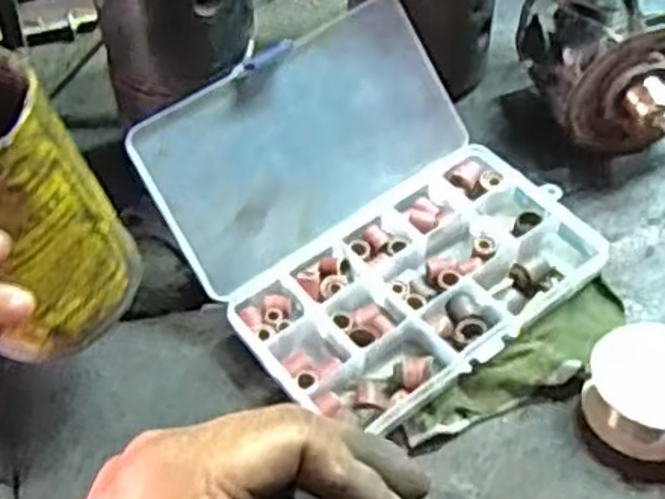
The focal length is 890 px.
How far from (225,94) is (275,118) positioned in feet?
0.104

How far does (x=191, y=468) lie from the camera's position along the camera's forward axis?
10.52 inches

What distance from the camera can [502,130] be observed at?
1.810 feet

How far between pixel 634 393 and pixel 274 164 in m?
0.205

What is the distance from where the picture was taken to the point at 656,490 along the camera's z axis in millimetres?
409

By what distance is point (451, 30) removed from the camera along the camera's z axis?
0.509 metres

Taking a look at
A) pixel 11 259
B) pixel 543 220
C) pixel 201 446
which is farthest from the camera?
pixel 543 220

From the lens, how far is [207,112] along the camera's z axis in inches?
17.68

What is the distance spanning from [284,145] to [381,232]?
0.069 m

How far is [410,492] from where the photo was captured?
0.319 meters

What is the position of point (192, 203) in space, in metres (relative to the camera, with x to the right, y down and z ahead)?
(-0.070, -0.023, 0.441)

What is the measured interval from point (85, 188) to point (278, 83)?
0.530 ft

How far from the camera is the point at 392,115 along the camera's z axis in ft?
1.631

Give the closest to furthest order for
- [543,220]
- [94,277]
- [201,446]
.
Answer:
[201,446] < [94,277] < [543,220]

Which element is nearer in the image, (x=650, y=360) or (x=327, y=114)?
(x=650, y=360)

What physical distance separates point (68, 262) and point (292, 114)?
0.560ft

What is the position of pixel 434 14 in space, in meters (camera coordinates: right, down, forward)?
(0.057, -0.132, 0.497)

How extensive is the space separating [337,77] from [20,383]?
0.230m

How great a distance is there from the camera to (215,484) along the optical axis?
268mm

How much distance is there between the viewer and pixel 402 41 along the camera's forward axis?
1.631ft

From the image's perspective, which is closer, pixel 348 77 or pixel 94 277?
pixel 94 277

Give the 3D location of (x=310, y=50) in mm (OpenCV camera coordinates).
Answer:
(-12, -108, 480)
